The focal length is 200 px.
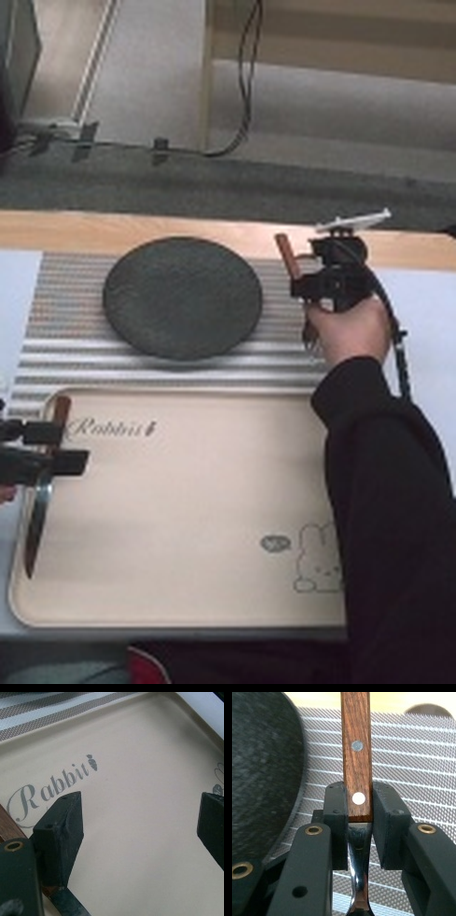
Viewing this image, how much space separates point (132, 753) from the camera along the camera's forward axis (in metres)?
0.242

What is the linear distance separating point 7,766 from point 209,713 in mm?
415

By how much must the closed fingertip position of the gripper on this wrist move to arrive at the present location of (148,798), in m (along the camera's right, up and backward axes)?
(0.026, 0.009, -0.109)

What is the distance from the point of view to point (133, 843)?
18.4 centimetres

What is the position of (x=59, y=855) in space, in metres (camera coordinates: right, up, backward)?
(-0.019, -0.018, -0.074)

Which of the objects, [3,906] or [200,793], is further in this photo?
[200,793]

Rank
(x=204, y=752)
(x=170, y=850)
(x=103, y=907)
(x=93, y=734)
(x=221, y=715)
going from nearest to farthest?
1. (x=103, y=907)
2. (x=170, y=850)
3. (x=93, y=734)
4. (x=204, y=752)
5. (x=221, y=715)

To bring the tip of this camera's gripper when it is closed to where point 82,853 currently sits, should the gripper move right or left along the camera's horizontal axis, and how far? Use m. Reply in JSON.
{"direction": "left", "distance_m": 0.037}

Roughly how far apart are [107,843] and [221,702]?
1.602ft

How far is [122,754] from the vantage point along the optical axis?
0.235 metres

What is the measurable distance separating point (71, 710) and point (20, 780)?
4.66 inches

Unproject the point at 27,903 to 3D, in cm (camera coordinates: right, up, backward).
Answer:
(-2.0, -2.3, -4.8)

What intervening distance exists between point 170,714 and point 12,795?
0.936 ft

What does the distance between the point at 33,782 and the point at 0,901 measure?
13.3cm

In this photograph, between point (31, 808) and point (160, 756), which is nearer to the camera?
point (31, 808)

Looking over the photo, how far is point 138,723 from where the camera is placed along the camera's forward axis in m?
0.279

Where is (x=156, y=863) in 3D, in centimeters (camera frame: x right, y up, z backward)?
(4.1, -5.4, -18.4)

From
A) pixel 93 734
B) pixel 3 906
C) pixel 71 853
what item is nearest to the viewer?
pixel 3 906

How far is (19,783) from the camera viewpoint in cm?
16.4

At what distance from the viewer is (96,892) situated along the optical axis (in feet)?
0.492

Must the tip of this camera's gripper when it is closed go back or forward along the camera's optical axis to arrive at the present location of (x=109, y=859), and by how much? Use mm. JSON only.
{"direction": "forward", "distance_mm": 56}

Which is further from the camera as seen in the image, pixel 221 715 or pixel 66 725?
pixel 221 715

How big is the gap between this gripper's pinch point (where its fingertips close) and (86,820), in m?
0.075

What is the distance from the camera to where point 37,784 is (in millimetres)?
171

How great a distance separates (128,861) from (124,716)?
0.193 m

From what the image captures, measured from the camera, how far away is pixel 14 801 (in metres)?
0.156

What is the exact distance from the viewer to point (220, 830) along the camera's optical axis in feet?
0.284
